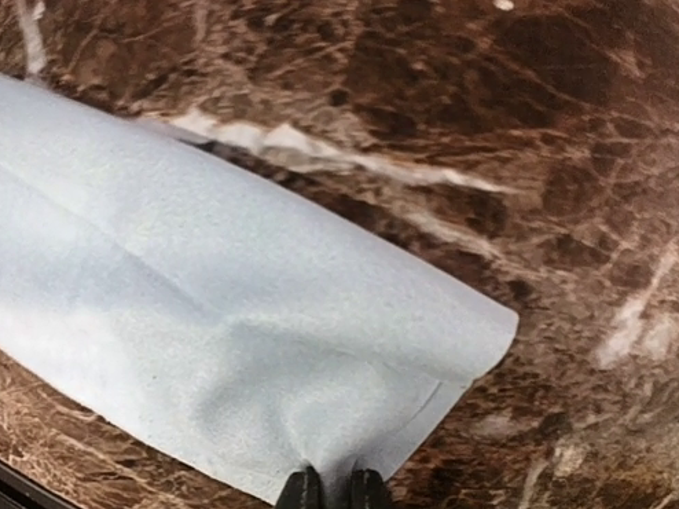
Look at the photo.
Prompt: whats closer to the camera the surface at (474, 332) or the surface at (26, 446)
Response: The surface at (474, 332).

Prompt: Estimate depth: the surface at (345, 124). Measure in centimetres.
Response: 8.0 cm.

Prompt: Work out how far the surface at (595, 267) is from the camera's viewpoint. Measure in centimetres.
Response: 7.9 cm.

